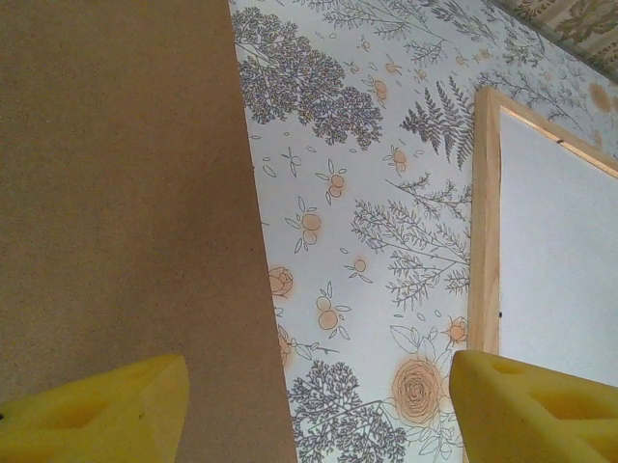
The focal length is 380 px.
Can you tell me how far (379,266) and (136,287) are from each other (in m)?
0.15

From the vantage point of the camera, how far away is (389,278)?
0.25m

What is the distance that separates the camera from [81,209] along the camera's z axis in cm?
18.4

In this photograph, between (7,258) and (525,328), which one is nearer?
(7,258)

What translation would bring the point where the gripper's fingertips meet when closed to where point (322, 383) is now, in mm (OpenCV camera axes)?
(4, 53, 122)

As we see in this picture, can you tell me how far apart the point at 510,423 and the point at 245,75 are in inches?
9.35

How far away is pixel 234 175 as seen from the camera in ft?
0.73

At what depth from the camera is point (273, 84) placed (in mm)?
252

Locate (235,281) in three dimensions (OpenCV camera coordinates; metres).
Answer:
(-0.043, 0.027, 0.208)

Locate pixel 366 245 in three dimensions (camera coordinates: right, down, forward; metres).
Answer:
(0.036, 0.009, 0.252)

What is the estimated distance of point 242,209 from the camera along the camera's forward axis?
0.22 metres

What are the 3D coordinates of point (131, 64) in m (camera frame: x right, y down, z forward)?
(-0.103, -0.096, 0.213)

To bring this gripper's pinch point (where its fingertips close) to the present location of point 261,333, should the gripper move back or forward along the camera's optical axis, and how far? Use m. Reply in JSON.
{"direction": "forward", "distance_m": 0.113}

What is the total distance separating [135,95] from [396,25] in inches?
9.01

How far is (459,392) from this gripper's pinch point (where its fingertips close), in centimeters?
3.4

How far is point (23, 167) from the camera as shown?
17.8 centimetres

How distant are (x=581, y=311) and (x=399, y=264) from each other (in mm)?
201

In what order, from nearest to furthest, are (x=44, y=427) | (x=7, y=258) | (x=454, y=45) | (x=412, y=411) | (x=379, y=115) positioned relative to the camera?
(x=44, y=427)
(x=7, y=258)
(x=412, y=411)
(x=379, y=115)
(x=454, y=45)

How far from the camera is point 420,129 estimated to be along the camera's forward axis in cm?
30.2

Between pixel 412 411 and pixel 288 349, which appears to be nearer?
pixel 288 349

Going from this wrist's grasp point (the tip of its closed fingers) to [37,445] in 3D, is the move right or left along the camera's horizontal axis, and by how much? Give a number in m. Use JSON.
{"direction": "left", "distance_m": 0.045}

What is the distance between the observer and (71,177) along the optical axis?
0.19 meters

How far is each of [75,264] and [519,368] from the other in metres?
0.18

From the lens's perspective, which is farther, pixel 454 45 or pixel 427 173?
pixel 454 45

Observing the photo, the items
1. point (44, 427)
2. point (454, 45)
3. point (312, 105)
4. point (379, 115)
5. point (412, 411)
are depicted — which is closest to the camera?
point (44, 427)

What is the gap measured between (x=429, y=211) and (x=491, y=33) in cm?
23.5

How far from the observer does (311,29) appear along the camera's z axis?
27.9cm
